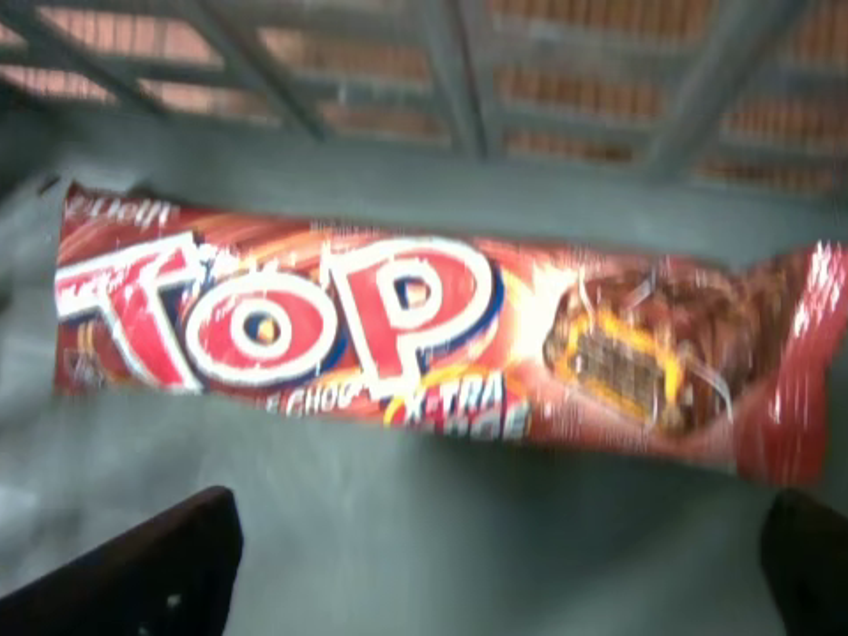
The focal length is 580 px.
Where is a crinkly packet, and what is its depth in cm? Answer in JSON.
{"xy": [479, 338], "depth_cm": 11.8}
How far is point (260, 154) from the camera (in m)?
0.134
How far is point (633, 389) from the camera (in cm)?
11.7
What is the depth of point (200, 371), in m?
0.122
